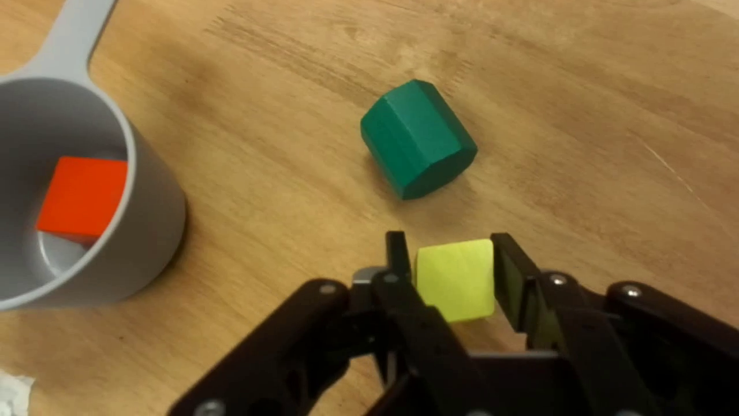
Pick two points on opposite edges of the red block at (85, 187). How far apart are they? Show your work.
True span ≈ 3.4 cm
Opposite edges: (70, 239), (94, 158)
Span in the image = √((94 − 70)² + (239 − 158)²) = 84 px
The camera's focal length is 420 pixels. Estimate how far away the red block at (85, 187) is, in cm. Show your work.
Distance = focal length × true span / span in the image = 420 × 3.4 / 84 = 17.0 cm
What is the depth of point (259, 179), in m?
0.205
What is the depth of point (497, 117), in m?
0.212
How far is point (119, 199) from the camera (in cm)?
16.9
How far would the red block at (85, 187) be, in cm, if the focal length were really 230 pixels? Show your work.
Distance = focal length × true span / span in the image = 230 × 3.4 / 84 = 9.3 cm
